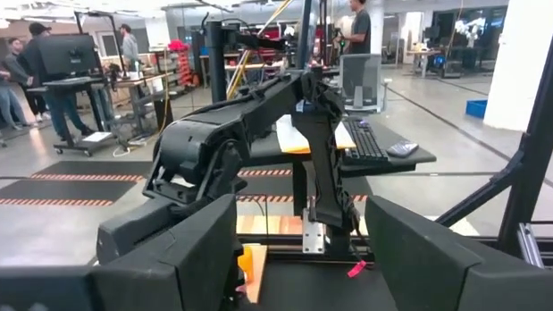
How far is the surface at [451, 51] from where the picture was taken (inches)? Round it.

209in

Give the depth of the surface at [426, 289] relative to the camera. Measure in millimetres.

70mm

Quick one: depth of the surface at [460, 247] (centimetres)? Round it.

7cm

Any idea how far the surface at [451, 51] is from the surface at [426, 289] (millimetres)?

6447mm

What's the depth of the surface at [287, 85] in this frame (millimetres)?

368mm

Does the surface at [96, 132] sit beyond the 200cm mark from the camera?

yes

